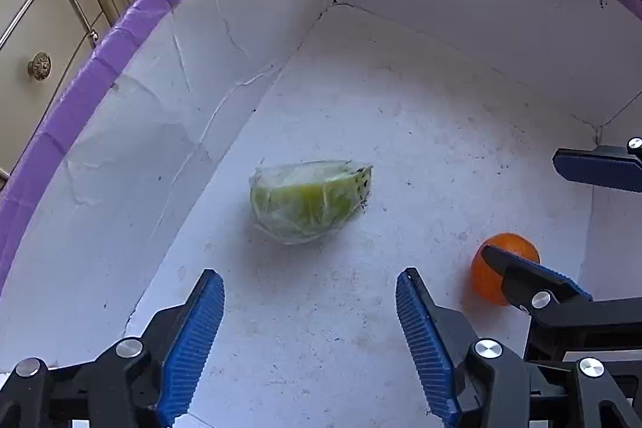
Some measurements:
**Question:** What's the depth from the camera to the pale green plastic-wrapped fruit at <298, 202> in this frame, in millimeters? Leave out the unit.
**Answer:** 153

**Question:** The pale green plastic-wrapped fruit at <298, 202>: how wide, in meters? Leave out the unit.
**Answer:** 0.034

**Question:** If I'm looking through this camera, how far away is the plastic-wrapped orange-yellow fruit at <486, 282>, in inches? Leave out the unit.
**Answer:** 6.8

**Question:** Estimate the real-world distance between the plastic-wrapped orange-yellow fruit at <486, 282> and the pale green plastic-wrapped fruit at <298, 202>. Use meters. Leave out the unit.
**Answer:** 0.108

